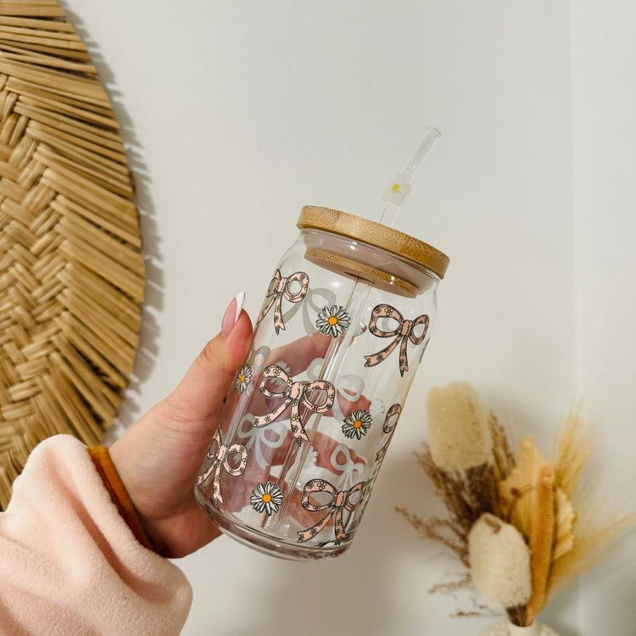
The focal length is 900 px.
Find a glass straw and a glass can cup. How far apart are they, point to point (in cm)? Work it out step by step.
Glass straw: at (356, 312), depth ≈ 39.8 cm
Glass can cup: at (322, 387), depth ≈ 39.0 cm
Gap across the image ≈ 3.6 cm
Depth gap = 39.8 − 39.0 = 0.8 cm
Distance = √(gap across the image² + depth gap²) = √(3.6² + 0.8²) = 3.7 cm
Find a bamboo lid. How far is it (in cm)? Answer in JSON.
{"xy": [374, 236], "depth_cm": 37.3}
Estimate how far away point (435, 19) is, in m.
0.56
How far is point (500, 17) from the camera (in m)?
0.58
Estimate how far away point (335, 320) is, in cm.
39.2
